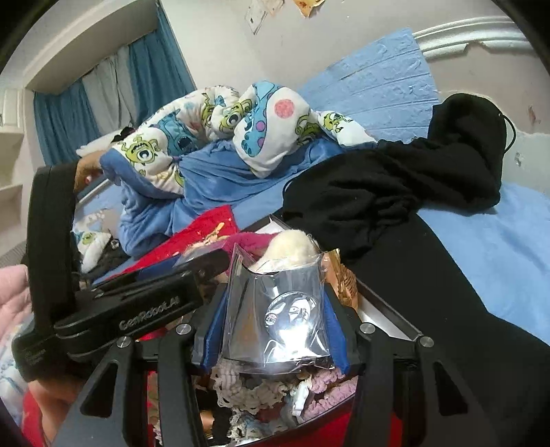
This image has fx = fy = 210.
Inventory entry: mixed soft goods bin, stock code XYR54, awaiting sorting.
<question>Compute the depth of the spot at x=292, y=309 in camera coordinates.</question>
<answer>10.0 cm</answer>
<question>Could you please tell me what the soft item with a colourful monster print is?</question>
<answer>A blanket</answer>
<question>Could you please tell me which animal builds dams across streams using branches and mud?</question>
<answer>Beavers build dams across streams using branches and mud.</answer>
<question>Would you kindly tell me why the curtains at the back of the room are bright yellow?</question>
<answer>The curtains are actually blue and grey, not bright yellow.</answer>
<question>Is point x=436, y=335 farther from the camera than point x=122, y=316?</question>
<answer>Yes</answer>
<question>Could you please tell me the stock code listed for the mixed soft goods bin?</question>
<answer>The stock code listed is XYR54.</answer>
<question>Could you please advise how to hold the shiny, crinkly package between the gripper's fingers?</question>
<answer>Grip it gently to avoid tearing</answer>
<question>Which is more close to camera, point x=415, y=264 or point x=323, y=292?</question>
<answer>Point x=323, y=292</answer>
